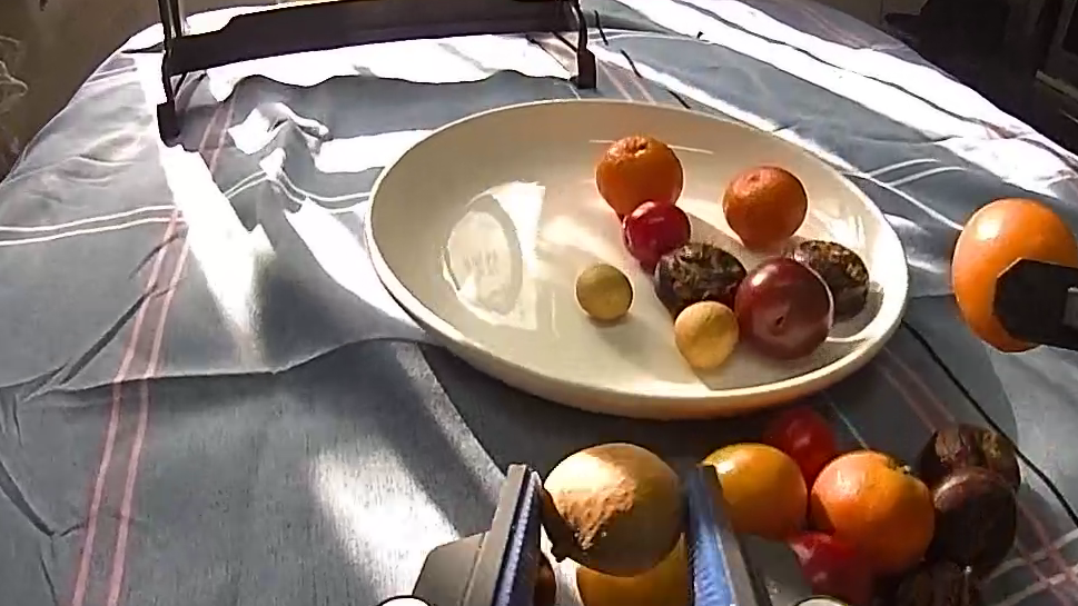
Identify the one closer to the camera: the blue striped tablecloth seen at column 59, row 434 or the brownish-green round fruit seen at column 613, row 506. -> the brownish-green round fruit
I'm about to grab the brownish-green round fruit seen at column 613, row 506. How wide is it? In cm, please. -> about 2.2 centimetres
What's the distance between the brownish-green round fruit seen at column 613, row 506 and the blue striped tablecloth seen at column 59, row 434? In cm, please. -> about 24.2 centimetres
